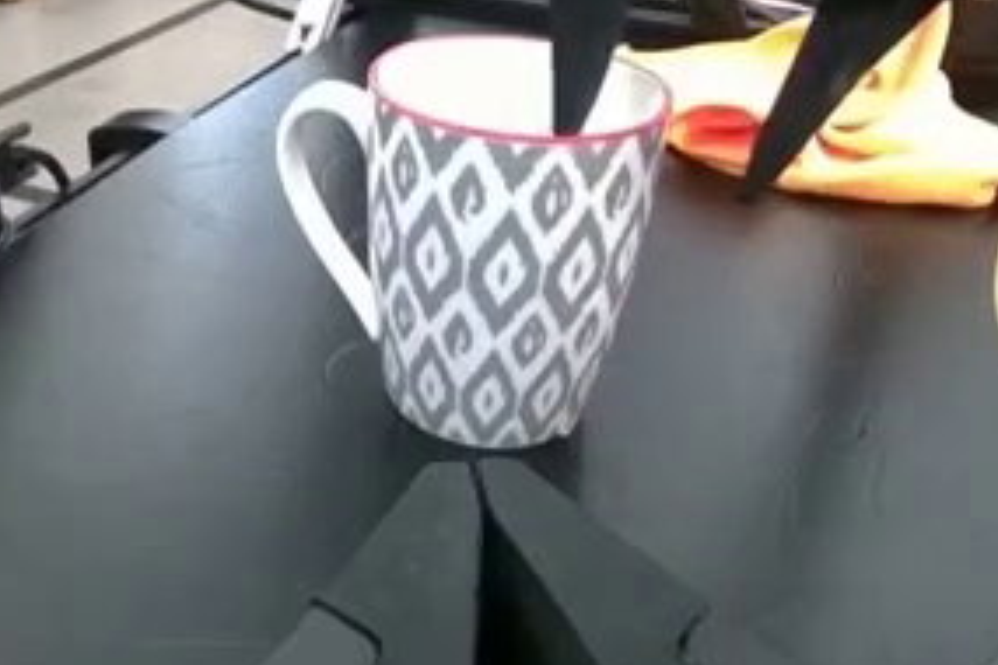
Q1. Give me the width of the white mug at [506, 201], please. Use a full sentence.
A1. The real width of the white mug at [506, 201] is roughly 11.0 centimeters.

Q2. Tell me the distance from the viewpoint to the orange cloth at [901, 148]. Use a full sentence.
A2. The depth of the orange cloth at [901, 148] is 52.5 centimeters.

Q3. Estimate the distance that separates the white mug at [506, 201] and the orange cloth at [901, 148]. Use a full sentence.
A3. As the crow flies, the white mug at [506, 201] to the orange cloth at [901, 148] is 32.2 centimeters.

